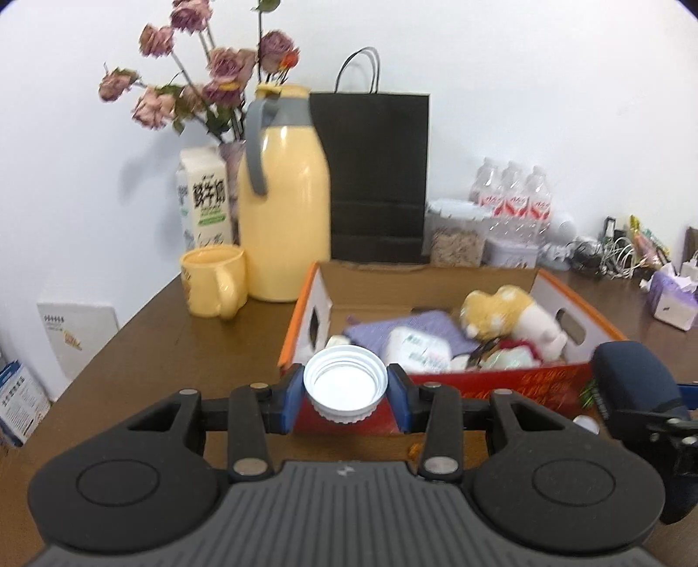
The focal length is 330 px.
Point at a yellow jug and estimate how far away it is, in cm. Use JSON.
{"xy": [284, 210], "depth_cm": 42.5}
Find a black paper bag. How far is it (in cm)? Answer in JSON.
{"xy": [375, 175], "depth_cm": 54.5}
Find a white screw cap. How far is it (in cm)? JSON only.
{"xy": [346, 384], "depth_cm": 13.1}
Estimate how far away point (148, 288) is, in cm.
75.0
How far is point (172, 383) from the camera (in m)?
0.296
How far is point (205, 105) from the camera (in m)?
0.473
